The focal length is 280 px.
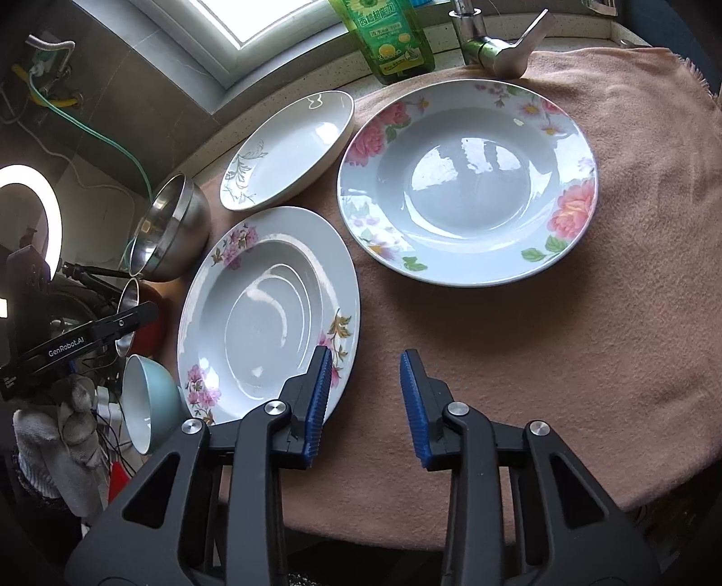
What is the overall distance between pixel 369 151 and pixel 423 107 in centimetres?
6.2

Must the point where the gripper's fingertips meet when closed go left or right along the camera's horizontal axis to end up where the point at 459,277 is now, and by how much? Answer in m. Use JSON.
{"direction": "right", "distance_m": 0.048}

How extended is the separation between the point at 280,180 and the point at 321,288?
6.43 inches

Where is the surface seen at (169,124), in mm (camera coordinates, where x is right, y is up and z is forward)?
(-391, 324, 390)

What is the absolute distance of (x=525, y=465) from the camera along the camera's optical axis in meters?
0.052

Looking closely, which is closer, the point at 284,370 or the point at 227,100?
the point at 284,370

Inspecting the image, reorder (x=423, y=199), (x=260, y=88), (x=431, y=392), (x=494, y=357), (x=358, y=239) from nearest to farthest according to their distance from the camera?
(x=431, y=392)
(x=494, y=357)
(x=358, y=239)
(x=423, y=199)
(x=260, y=88)

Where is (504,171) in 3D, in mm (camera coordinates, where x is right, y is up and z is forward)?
(99, 79, 165)

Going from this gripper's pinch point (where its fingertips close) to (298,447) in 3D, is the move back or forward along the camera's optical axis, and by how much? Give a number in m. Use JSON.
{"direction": "back", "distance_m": 0.065}

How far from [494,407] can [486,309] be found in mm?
57

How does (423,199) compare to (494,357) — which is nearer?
(494,357)

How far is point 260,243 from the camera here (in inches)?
8.88

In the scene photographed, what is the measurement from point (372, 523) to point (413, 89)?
388 mm

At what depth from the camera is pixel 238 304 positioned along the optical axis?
0.764ft

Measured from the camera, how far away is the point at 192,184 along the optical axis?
26.4cm

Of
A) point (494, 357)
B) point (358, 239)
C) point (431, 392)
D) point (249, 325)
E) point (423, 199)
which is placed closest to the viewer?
point (431, 392)

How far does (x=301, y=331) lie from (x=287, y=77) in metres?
0.426

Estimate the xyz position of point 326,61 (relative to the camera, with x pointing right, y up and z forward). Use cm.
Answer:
(-5.9, 36.1, 34.1)

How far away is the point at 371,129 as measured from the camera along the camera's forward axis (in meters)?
0.199

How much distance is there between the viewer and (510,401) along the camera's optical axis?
128mm

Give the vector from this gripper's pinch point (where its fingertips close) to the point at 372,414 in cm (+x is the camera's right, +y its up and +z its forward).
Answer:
(0.5, -4.4, 3.0)

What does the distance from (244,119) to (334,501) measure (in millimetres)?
565

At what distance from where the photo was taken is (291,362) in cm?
18.9

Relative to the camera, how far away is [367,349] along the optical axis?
17.4 cm

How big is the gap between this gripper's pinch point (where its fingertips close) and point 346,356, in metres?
0.025

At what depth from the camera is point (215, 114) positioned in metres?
0.402

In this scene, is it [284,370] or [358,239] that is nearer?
[358,239]
